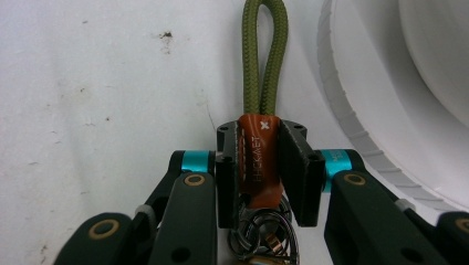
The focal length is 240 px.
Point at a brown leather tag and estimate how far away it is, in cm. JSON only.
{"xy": [261, 184], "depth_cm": 8.6}
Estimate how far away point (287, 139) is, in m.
0.082
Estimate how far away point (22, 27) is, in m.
0.123
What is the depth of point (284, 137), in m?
0.084
